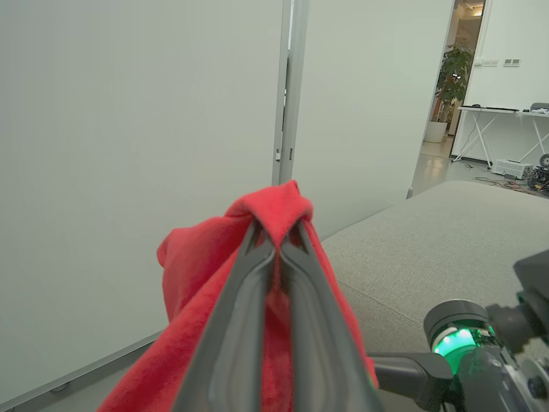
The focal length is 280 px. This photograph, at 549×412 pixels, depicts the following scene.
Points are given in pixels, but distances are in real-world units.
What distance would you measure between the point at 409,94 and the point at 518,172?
2997 mm

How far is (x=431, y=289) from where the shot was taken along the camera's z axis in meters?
0.462

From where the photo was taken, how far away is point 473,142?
3.736 meters

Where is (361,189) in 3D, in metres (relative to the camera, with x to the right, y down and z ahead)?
(0.364, -0.072, 1.164)

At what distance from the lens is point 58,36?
0.373m

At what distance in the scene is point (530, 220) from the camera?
736mm

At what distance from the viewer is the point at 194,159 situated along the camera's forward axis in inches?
23.68

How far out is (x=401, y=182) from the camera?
1.416 metres

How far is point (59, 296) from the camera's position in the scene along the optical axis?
49.6 centimetres

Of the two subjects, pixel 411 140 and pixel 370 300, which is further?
pixel 411 140

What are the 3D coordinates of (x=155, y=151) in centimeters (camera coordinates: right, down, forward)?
(-23.4, -10.7, 53.6)

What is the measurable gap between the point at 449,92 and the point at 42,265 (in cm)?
483.3

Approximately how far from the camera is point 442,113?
4070 millimetres

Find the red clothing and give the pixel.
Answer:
[193,298]

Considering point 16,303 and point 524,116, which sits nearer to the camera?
point 16,303

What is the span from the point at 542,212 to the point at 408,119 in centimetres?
63.0

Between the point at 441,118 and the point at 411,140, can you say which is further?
the point at 441,118

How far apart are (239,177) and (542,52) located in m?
4.055
